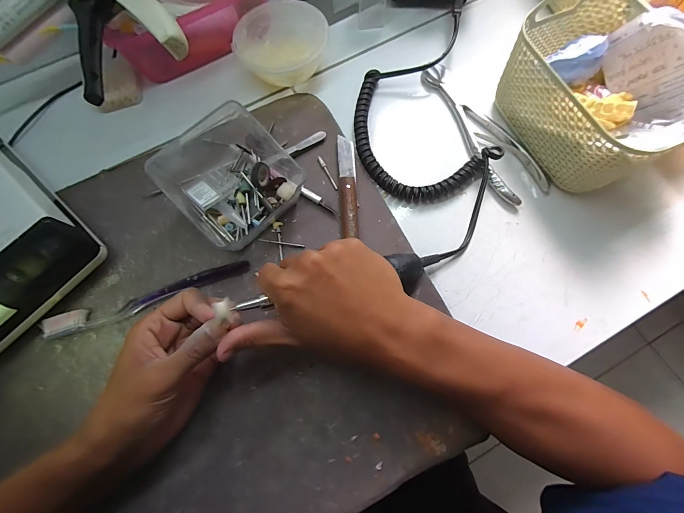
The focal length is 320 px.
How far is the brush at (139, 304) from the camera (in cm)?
29.0
